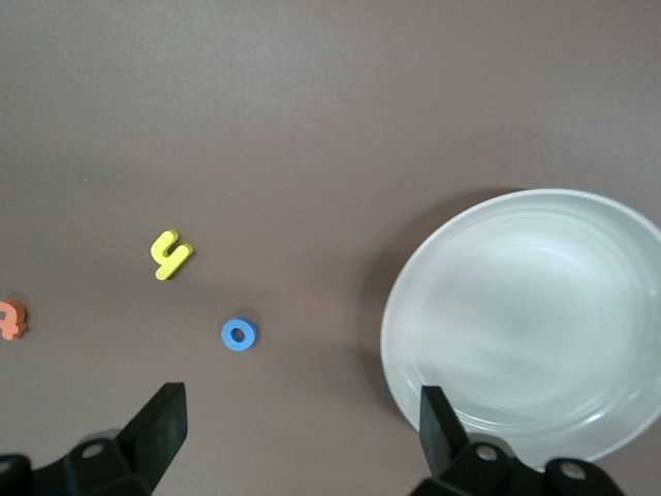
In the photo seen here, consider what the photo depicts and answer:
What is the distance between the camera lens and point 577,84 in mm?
249

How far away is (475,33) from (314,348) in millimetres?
240

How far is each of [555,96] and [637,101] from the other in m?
0.05

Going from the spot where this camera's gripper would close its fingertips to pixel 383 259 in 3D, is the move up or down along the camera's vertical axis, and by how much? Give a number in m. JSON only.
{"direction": "up", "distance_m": 0.053}

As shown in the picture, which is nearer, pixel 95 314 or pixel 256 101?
pixel 256 101

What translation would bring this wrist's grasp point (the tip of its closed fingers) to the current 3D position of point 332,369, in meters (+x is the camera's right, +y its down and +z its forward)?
(0.010, 0.031, 0.139)

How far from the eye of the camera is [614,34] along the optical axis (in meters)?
0.24

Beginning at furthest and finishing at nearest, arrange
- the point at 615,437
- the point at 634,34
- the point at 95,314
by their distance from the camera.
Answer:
1. the point at 95,314
2. the point at 615,437
3. the point at 634,34

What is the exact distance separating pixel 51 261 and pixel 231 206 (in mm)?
152

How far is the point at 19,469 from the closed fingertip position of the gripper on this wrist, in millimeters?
94

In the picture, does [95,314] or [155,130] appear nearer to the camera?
[155,130]

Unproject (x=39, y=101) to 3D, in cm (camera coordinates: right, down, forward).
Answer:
(-20.8, -10.5, 28.1)

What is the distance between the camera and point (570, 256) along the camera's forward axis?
0.26 metres

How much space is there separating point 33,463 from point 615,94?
0.53 metres

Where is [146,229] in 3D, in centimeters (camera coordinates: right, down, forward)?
(-13.8, -1.5, 29.4)

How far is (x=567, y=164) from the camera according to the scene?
0.26 m

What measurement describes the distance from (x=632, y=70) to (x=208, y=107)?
27.2 cm

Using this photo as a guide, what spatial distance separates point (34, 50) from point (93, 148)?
74 millimetres

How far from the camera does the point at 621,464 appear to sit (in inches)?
11.65

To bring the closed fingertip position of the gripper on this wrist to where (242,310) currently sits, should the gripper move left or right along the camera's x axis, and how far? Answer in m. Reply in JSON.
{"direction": "left", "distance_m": 0.057}

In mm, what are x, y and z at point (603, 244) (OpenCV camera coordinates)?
(175, -3, 256)

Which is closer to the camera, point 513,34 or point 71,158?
point 513,34

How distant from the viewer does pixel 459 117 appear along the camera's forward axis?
0.850ft

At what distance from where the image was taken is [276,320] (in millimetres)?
299

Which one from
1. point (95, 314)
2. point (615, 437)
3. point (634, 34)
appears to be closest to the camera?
point (634, 34)

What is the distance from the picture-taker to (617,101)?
249mm

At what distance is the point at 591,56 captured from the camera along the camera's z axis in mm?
245
